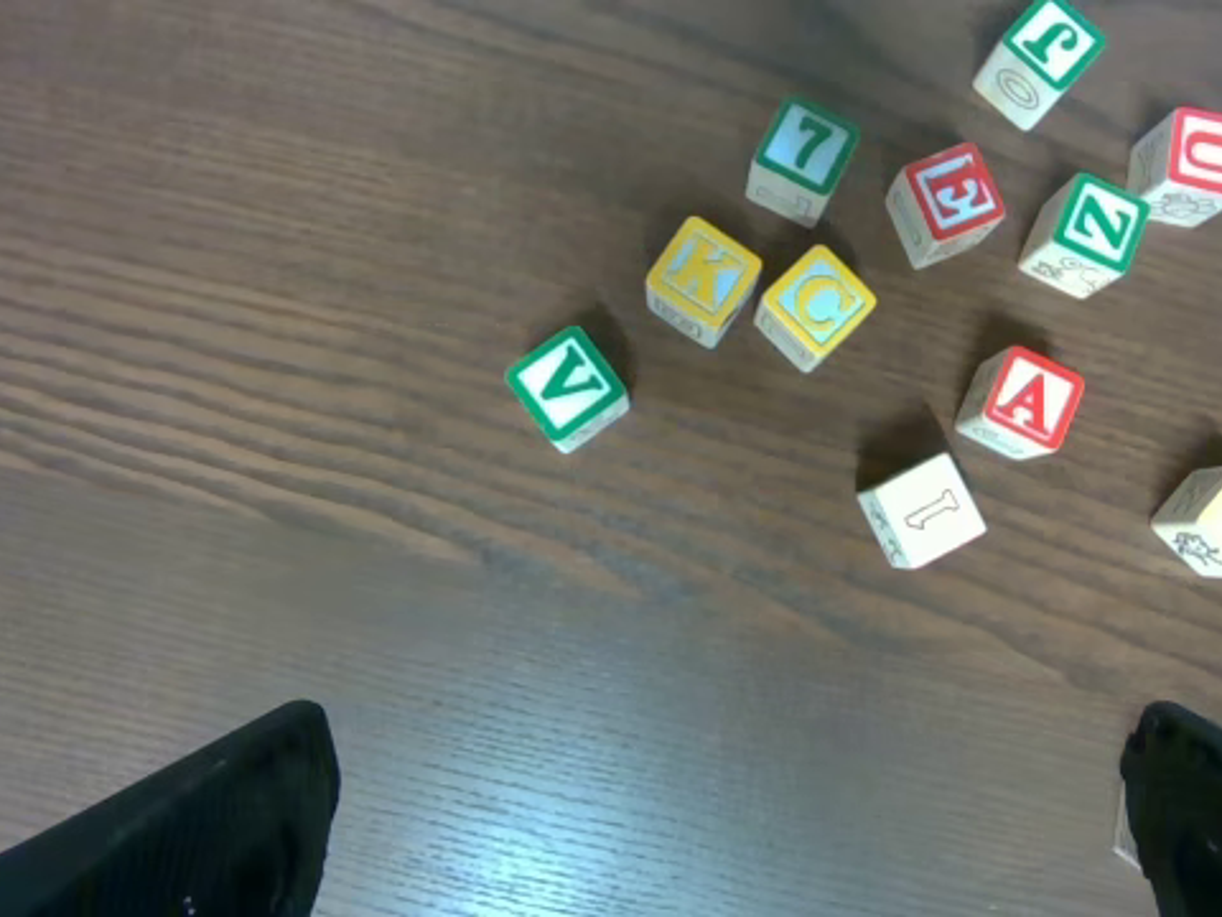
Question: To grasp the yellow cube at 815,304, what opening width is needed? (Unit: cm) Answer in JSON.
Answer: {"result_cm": 3.7}

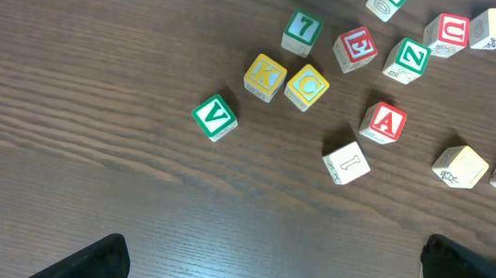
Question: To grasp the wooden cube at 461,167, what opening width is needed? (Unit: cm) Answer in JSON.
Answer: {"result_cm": 4.0}

